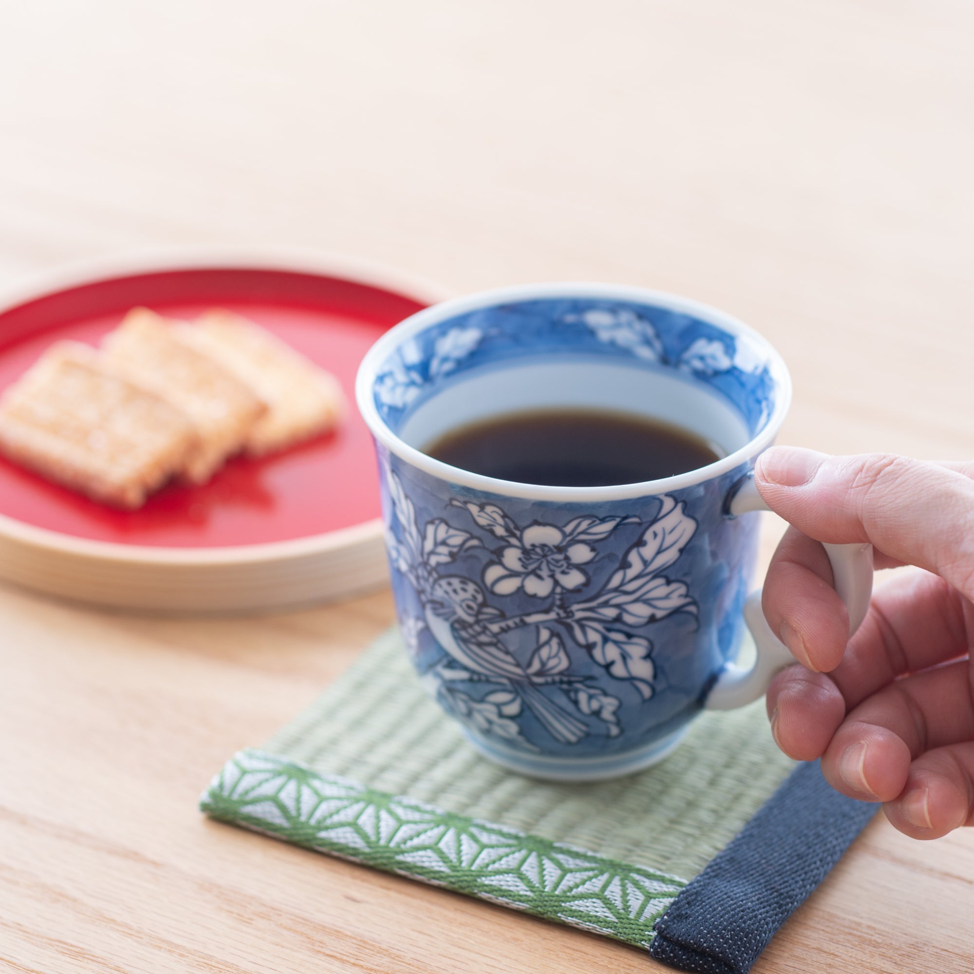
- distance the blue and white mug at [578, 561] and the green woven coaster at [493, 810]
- 0.063 meters.
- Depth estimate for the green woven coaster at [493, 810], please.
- 0.357 meters.
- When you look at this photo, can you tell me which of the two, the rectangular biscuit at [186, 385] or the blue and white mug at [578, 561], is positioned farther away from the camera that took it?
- The rectangular biscuit.
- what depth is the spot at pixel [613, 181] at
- 0.652 meters.
